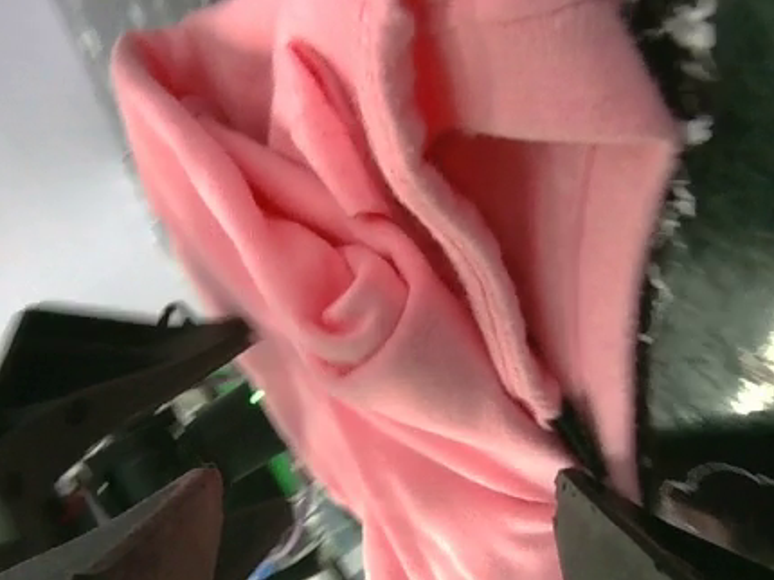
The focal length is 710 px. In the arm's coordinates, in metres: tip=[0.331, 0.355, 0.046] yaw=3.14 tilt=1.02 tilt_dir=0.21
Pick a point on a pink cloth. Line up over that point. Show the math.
Pink cloth: pixel (404, 152)
Going straight down, the gripper lands at: (439, 448)
Error right in the picture ≈ -0.017 m
Error up in the picture ≈ 0.067 m
Picture right, in the arm's axes = (cos(yaw), sin(yaw)) = (cos(3.14), sin(3.14)) = (-1.000, 0.002)
Picture up, in the arm's axes = (-sin(yaw), cos(yaw)) = (-0.002, -1.000)
Move = error right · picture right + error up · picture up = -0.017 · (-1.000, 0.002) + 0.067 · (-0.002, -1.000) = (0.017, -0.067) m
New position = tip + move = (0.331, 0.355) + (0.017, -0.067) = (0.348, 0.288) m
Distance to move = √(0.017² + (-0.067)²) = 0.069 m
Lined up before moving (within 0.02 m)? 0.069 ≥ 0.02, so no
